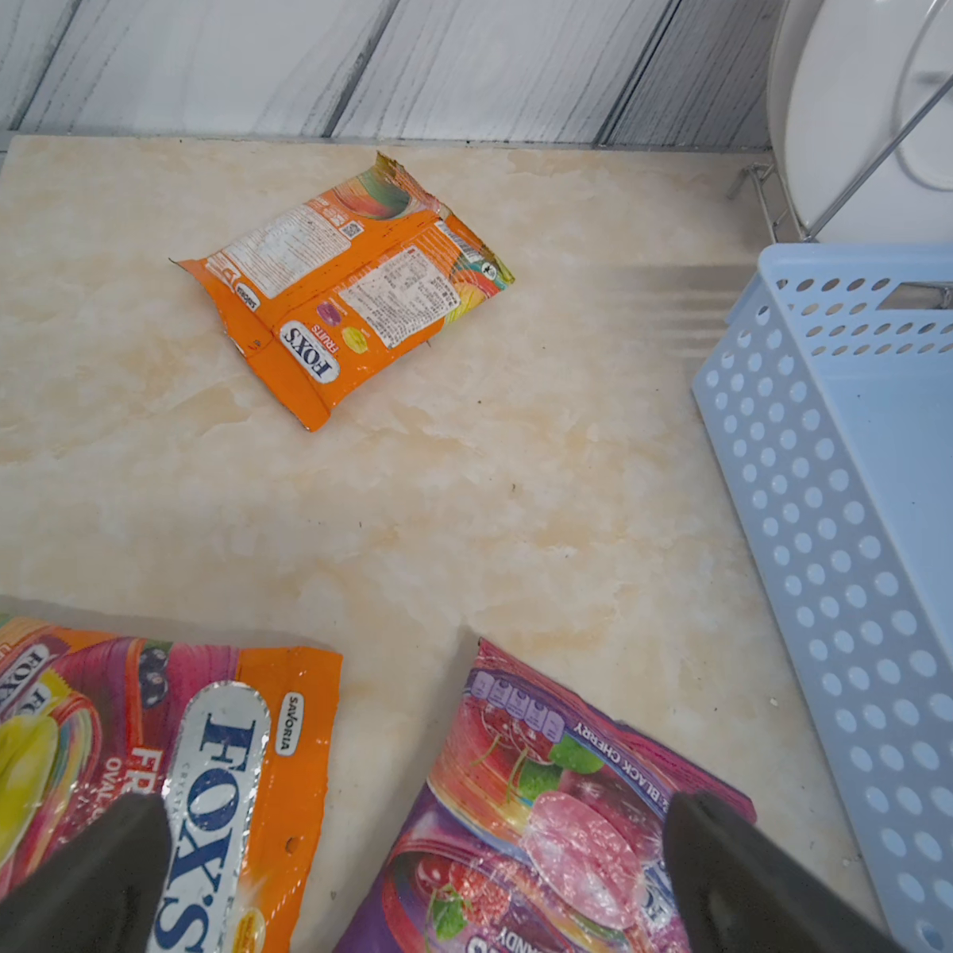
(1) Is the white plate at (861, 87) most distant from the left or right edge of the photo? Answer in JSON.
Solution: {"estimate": "left"}
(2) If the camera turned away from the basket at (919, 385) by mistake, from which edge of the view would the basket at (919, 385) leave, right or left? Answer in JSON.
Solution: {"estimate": "right"}
